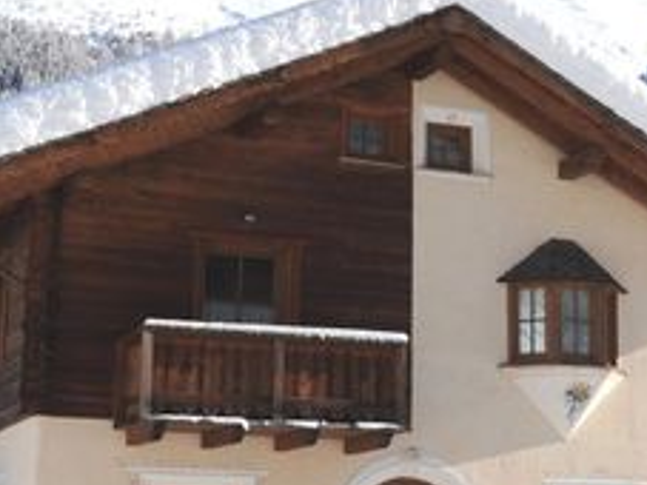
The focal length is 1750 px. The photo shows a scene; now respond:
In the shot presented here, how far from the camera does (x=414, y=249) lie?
21.6m

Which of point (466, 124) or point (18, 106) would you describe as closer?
point (18, 106)

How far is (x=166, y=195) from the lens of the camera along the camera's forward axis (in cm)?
2049

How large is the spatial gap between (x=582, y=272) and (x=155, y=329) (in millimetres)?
5781

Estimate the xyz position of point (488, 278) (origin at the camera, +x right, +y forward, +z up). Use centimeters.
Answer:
(207, 2194, -45)

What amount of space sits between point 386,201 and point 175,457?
4.11 metres

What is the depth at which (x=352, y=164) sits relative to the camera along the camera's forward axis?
21.5 meters

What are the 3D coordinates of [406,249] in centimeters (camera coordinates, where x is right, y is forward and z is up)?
(101, 2154, -9)

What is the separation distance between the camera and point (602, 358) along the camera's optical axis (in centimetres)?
2184

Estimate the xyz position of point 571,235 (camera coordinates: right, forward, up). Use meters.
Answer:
(3.20, 22.47, 0.09)

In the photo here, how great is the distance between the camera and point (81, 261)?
20003mm

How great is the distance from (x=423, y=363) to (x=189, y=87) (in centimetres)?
444

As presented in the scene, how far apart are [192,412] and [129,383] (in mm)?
846

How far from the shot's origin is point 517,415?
70.9ft

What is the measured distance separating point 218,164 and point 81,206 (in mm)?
1721

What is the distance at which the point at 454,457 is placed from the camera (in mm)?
21227

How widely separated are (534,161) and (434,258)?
202 cm

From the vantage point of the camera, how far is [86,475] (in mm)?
19623

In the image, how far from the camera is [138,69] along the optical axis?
64.1ft
